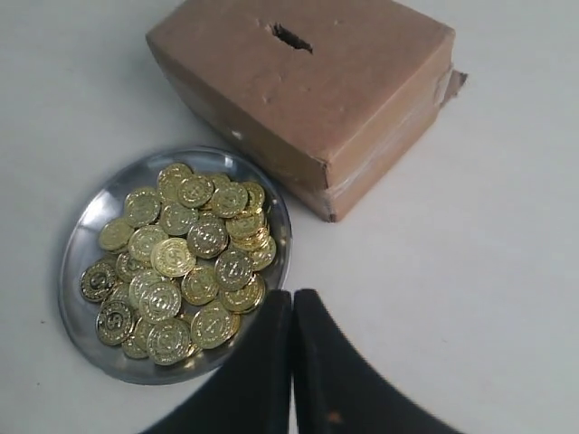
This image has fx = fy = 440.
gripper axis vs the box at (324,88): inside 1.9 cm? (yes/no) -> No
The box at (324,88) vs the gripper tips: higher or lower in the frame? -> In the frame, the box at (324,88) appears higher than the gripper tips.
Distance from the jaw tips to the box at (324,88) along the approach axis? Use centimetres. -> The box at (324,88) is 20.1 cm ahead.
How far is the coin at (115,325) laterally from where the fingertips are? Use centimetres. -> From here, 13.7 cm to the left.
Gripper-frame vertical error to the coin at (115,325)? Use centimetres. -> The up/down move of the end effector in its own frame that lines it up with the coin at (115,325) is 14.6 cm down.
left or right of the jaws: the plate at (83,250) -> Left, as far as I can tell.
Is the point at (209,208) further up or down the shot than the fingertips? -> The point at (209,208) is further up in the shot.
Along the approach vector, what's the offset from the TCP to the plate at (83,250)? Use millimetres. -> It's 257 mm.
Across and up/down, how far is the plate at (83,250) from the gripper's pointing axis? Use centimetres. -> It's 17.9 cm to the left and 10.7 cm down in the gripper's frame.
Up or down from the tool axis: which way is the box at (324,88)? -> In gripper coordinates, the vertical direction toward the box at (324,88) is up.
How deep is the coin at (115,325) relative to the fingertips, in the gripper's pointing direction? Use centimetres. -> Estimated 20.2 cm.
